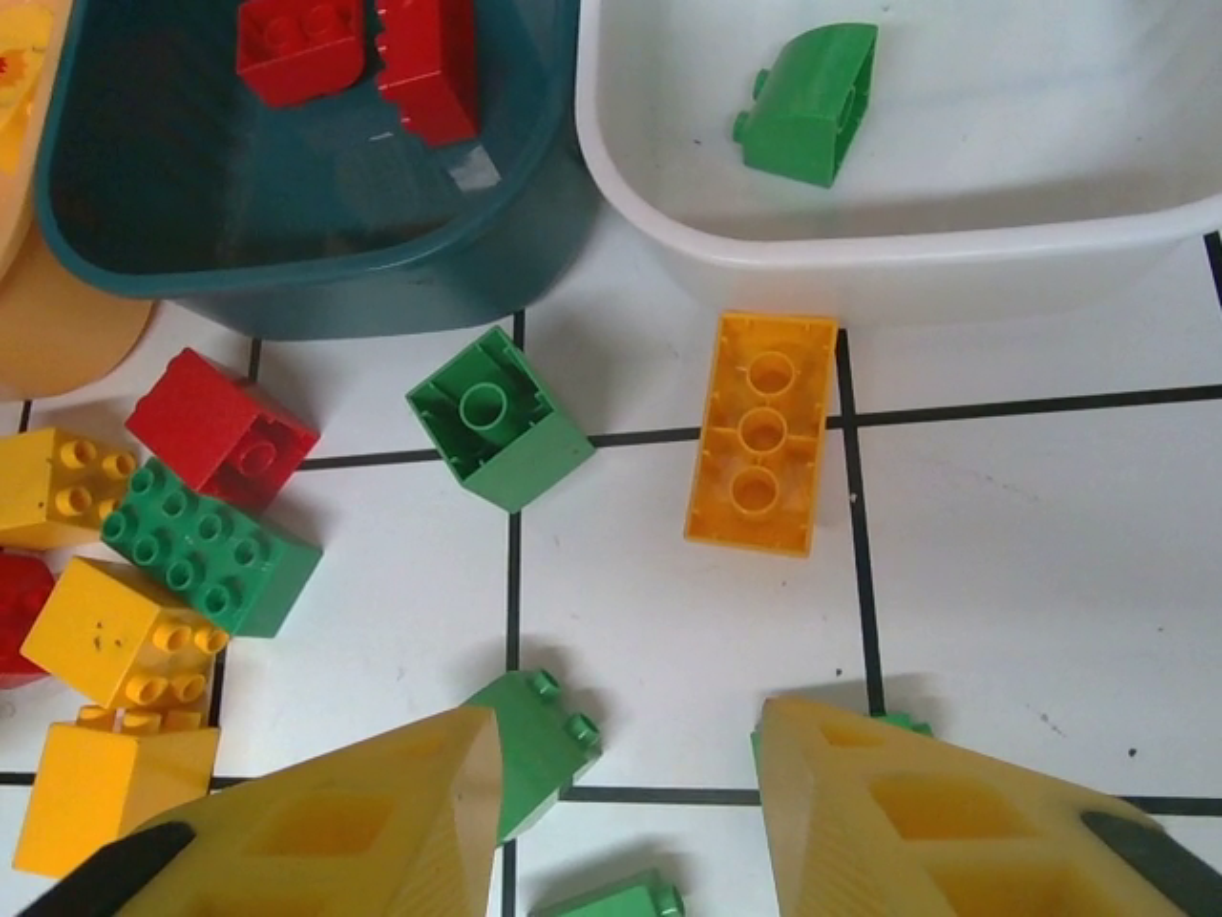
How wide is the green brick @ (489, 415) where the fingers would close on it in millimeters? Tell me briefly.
Something like 32 mm.
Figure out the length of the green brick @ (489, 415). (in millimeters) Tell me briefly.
I'd guess 45 mm.
